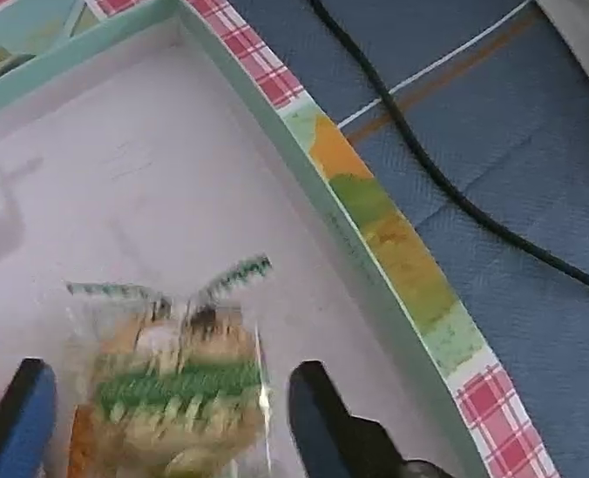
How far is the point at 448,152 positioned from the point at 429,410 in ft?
0.320

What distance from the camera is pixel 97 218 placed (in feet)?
0.605

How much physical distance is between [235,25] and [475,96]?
0.106 meters

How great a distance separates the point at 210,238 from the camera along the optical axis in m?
0.185

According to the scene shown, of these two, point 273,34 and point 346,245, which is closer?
point 346,245

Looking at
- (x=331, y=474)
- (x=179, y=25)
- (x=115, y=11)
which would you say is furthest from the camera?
(x=115, y=11)

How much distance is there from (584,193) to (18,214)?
231mm

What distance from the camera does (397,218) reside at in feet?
0.642

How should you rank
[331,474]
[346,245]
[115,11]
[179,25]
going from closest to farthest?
[331,474]
[346,245]
[179,25]
[115,11]

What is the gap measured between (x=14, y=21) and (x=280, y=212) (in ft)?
0.496

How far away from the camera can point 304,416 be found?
0.343ft

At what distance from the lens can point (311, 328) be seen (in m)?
0.179

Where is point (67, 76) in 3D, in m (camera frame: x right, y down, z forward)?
(-0.085, -0.063, 0.185)

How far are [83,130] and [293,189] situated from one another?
84 millimetres

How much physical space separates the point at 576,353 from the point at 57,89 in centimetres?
22.8

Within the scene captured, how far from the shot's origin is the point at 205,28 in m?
0.177

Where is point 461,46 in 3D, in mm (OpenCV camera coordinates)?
(78, -83, 220)

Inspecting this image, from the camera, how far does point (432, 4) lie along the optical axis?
0.225 meters

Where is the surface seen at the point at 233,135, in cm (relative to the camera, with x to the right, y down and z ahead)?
(-2.2, -3.8, 19.5)

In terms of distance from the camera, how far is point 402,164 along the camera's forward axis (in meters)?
0.202

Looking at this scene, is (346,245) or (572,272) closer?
(346,245)

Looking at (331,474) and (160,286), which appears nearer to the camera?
(331,474)

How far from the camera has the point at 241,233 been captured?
186 millimetres
